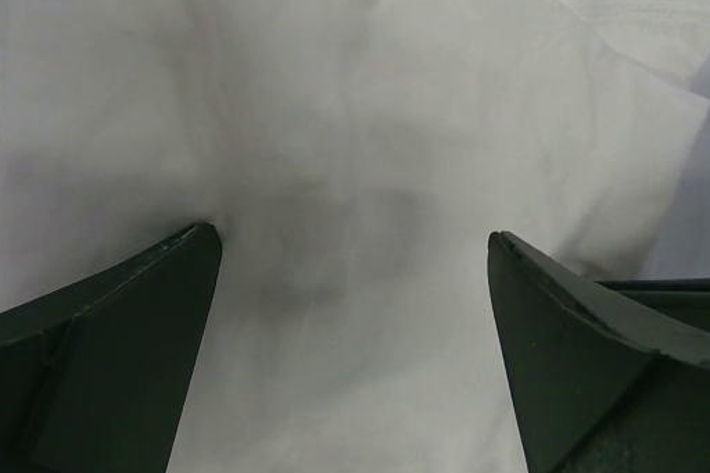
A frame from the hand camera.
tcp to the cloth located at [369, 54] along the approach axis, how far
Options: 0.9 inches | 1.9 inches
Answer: 1.9 inches
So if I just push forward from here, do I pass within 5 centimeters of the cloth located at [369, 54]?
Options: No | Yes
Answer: Yes
